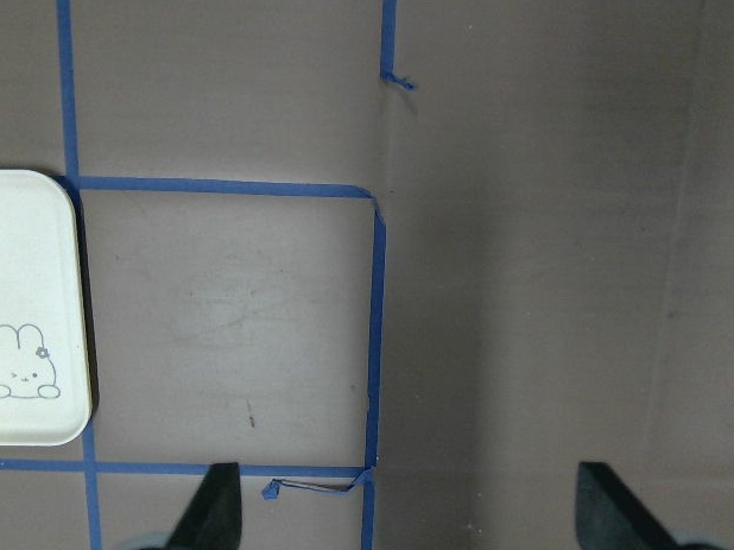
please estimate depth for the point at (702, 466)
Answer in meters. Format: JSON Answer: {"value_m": 0.482}
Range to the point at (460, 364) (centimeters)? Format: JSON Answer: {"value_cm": 46.1}
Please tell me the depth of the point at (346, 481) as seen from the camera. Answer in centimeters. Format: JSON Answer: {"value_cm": 48.1}
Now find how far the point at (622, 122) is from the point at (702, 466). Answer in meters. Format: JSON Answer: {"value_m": 0.308}
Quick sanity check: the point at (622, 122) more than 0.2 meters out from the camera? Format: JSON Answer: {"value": true}
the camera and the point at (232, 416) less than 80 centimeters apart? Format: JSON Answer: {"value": true}
